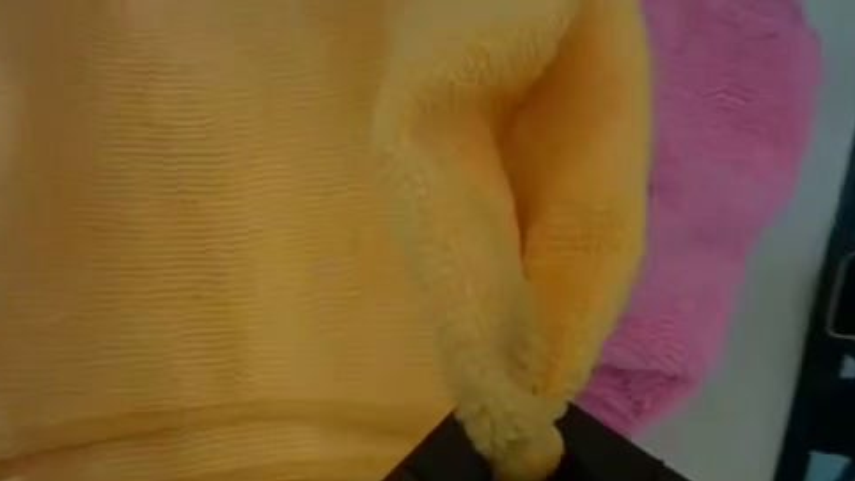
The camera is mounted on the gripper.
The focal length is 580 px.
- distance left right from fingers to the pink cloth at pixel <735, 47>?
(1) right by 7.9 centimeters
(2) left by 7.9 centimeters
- (1) right by 7.9 centimeters
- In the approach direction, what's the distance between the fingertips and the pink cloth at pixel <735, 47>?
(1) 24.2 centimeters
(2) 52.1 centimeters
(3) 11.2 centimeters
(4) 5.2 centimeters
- (3) 11.2 centimeters
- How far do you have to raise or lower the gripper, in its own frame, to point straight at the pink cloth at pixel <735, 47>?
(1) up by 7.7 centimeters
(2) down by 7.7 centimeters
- (1) up by 7.7 centimeters
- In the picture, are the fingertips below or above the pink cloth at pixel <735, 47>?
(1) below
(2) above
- (1) below
